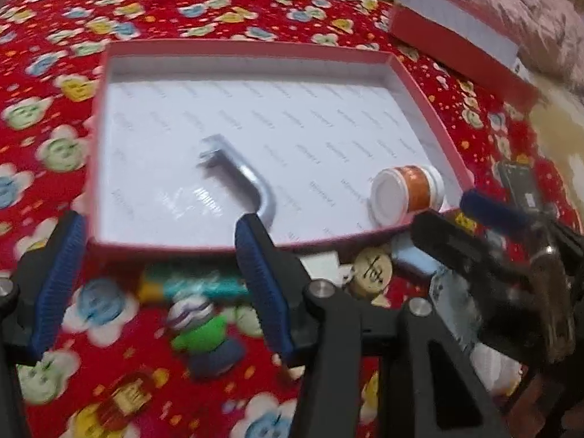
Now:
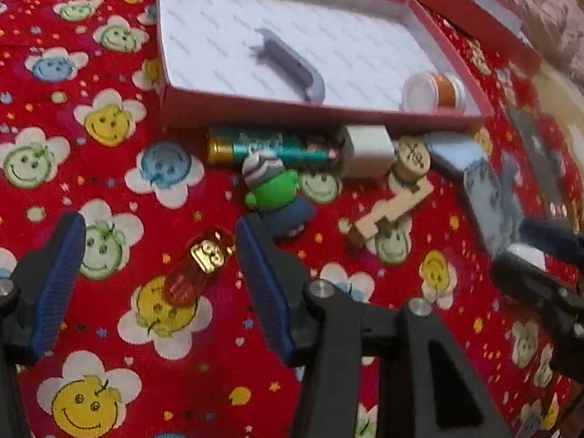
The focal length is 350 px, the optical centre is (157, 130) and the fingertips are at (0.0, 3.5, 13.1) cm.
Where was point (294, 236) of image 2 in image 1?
[221, 375]
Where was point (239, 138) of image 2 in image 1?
[170, 281]
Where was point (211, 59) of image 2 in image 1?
[155, 176]
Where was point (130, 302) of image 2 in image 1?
[68, 424]
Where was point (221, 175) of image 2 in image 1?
[153, 313]
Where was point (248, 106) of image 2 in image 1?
[178, 253]
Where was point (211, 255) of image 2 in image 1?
[132, 398]
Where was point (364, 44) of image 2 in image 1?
[336, 125]
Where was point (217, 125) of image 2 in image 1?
[152, 263]
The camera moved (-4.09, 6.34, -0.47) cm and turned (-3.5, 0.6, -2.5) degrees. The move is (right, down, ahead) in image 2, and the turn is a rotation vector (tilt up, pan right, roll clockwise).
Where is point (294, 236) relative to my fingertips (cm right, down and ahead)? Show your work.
Same point in image 1: (221, 375)
Lens distortion: too large to triangulate
Depth by eye ≈ 15.9 cm
Right of the camera ≈ 6.8 cm
Down from the camera ≈ 5.3 cm
Offset = (right, down, depth) - fingertips = (6.8, 5.3, 15.9) - (0.0, 3.5, 13.1) = (6.8, 1.8, 2.8) cm
Is that point where the fingertips would close? no
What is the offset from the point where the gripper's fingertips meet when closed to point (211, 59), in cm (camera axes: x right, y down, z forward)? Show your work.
Same point in image 1: (155, 176)
Lens distortion: small
Corrected for the turn = (155, 176) rotated by (3.5, -0.6, 2.5) degrees = (150, 154)
Parallax in y = 154 - 59 = 95 px
Pixels from centre = 154 - 130 = 24 px
Depth = (focal length · move down - pixels from centre · move ahead) / parallax = (350 · 6.34 - 24 · (-0.47)) / 95 = (2219 - (-11.28)) / 95 = 2230.28 / 95 = 23.5 cm
Right of the camera ≈ 3.7 cm
Down from the camera ≈ -4.9 cm
Offset = (right, down, depth) - fingertips = (3.7, -4.9, 23.5) - (0.0, 3.5, 13.1) = (3.7, -8.4, 10.4) cm
Is that point where the fingertips would close? no
